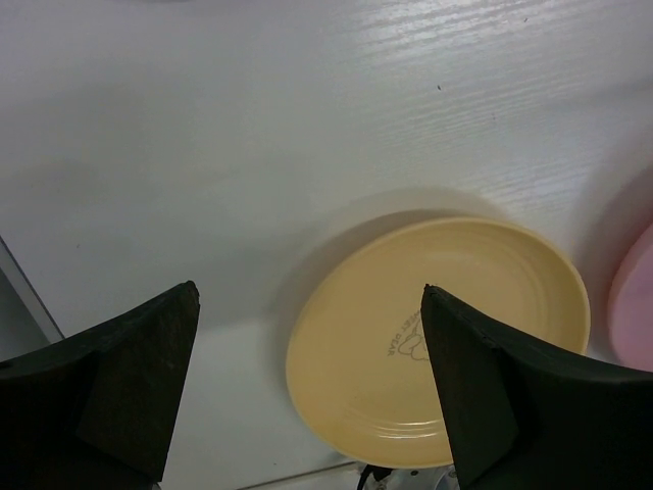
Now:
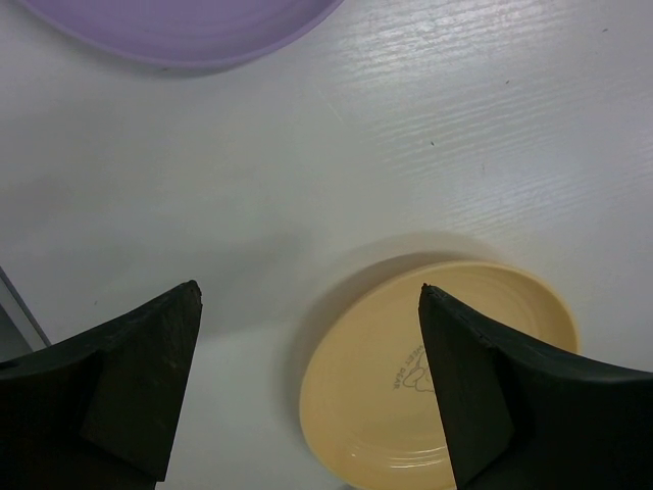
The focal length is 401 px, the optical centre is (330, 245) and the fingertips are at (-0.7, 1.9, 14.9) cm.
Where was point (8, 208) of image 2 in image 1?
out of view
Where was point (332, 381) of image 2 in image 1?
[322, 343]
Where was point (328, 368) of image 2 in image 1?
[318, 329]
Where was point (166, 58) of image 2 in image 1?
out of view
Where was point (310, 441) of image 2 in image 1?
[298, 406]
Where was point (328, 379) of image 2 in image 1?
[317, 341]
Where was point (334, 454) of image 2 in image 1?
[323, 421]
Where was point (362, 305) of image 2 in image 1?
[355, 261]
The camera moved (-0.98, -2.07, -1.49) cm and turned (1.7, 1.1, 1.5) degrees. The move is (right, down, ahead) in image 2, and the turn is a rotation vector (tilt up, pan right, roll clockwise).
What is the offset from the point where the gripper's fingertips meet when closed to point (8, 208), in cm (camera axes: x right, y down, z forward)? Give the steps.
Match in image 1: out of view, so can't triangulate
Depth ~ 21.2 cm
Right of the camera ~ -17.2 cm
Down from the camera ~ -2.0 cm
Offset = (right, down, depth) - fingertips = (-17.2, -2.0, 21.2) - (-0.7, 1.9, 14.9) = (-16.5, -3.9, 6.3) cm
Would the fingertips close on that exact spot? no
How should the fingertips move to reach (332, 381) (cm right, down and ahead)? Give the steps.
Match in image 1: (322, 343)
Lens distortion: small
Corrected for the turn = (322, 343) rotated by (-1.7, -1.1, -1.5) degrees = (317, 356)
Disparity in y = 356 - 381 = -25 px
Pixels from centre = 356 - 245 = 111 px
Depth = (focal length * move down - pixels from centre * move ahead) / disparity = (401 * (-2.07) - 111 * (-1.49)) / (-25) = (-830.07 - (-165.39)) / (-25) = -664.68 / (-25) = 26.6 cm
Right of the camera = (x - centre x) * depth / focal length = (332 - 330) * 26.6 / 401 = 0.1 cm
Down from the camera = (y - centre y) * depth / focal length = (381 - 245) * 26.6 / 401 = 9.0 cm
Offset = (right, down, depth) - fingertips = (0.1, 9.0, 26.6) - (-0.7, 1.9, 14.9) = (0.8, 7.1, 11.7) cm
Would the fingertips close on that exact spot? no
